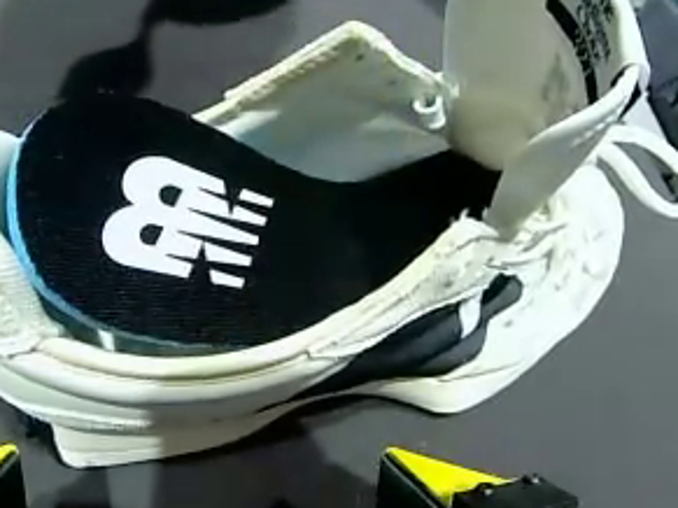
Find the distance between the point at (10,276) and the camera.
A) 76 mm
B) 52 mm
A
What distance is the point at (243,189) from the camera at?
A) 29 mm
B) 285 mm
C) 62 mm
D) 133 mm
D
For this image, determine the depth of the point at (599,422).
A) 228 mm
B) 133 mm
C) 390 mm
A
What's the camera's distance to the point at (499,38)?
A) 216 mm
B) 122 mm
B
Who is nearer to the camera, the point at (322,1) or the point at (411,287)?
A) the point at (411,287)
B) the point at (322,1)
A
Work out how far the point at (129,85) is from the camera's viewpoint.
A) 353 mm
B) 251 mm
B
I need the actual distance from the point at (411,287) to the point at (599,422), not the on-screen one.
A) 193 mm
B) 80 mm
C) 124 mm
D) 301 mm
A
